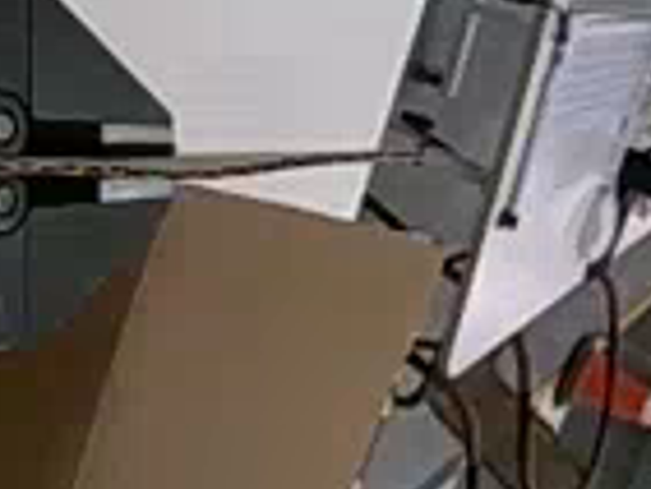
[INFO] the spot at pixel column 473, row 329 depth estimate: 117 cm
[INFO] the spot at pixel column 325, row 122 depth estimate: 51 cm
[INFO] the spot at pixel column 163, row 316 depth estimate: 26 cm
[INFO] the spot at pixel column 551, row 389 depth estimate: 465 cm
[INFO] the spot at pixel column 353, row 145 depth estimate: 55 cm
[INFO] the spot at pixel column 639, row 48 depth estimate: 121 cm
